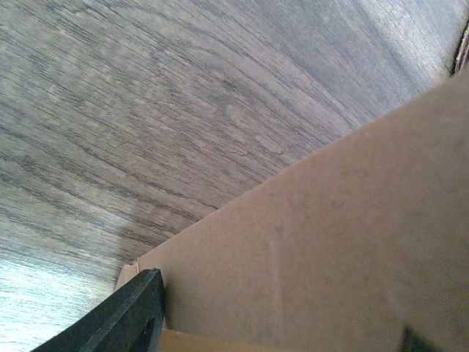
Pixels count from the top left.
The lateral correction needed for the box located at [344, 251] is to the right.
